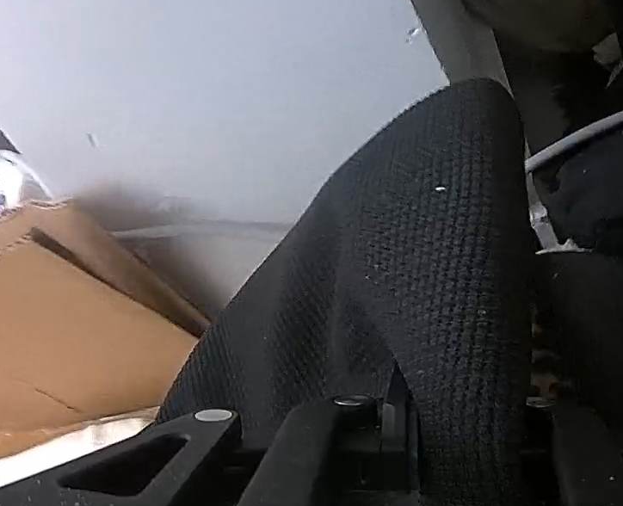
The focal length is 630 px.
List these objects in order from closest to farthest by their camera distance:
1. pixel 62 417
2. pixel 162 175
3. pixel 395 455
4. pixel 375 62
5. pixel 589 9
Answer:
1. pixel 395 455
2. pixel 375 62
3. pixel 162 175
4. pixel 589 9
5. pixel 62 417

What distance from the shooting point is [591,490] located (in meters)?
0.065

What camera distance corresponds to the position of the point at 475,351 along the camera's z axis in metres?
0.095

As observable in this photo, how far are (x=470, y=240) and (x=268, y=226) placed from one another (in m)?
0.266

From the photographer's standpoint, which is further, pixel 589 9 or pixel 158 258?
pixel 589 9

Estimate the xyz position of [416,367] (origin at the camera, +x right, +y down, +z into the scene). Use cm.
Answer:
(1.6, 1.8, 10.0)

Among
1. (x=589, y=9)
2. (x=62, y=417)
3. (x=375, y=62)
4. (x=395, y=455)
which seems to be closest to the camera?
(x=395, y=455)

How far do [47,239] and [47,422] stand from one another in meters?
0.301

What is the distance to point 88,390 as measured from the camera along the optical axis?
19.46 inches

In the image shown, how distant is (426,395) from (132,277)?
300 mm

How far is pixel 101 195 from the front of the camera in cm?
36.3

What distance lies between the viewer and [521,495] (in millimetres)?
90

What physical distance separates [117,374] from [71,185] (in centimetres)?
15.9

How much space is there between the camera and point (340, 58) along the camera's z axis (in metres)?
0.287

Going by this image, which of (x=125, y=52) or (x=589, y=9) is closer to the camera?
(x=125, y=52)

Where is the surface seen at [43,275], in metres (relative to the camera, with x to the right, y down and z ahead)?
(-0.158, 0.014, 0.355)

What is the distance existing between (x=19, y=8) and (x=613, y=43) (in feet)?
1.450

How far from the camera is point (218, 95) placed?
308 mm

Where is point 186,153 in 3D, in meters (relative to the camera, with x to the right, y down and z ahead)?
(-0.067, -0.051, 0.335)

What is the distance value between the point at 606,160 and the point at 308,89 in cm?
15.5

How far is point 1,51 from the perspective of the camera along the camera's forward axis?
0.300 metres

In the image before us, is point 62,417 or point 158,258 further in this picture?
point 62,417

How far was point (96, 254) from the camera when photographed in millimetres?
354
